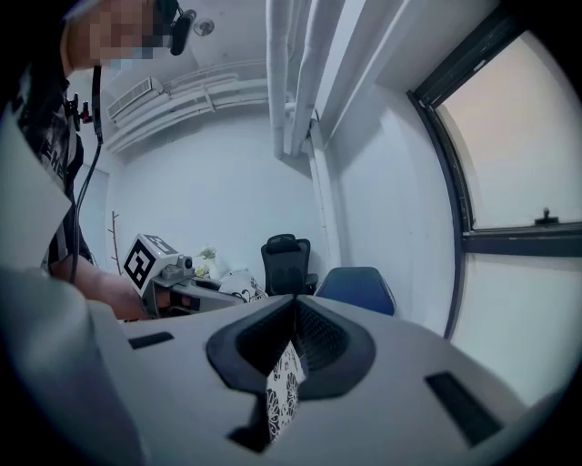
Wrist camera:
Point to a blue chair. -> (x=356, y=288)
